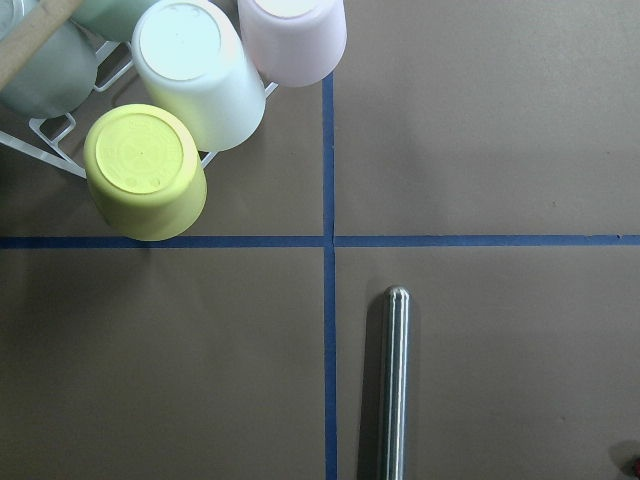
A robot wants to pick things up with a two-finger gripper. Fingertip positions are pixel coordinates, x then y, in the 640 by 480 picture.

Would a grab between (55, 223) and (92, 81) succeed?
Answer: No

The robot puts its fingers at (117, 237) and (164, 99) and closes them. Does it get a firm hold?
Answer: Yes

